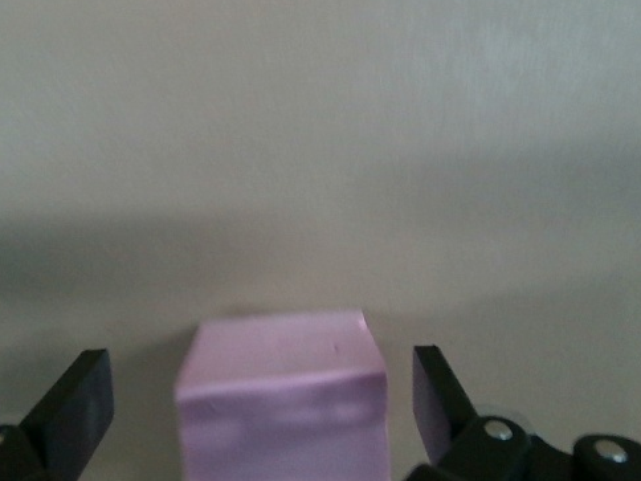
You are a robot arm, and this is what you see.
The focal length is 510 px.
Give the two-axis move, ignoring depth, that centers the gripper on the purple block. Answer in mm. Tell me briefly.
Move 6 mm right and 2 mm down to align with the purple block.

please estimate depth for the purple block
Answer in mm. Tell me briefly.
Estimated at 145 mm.

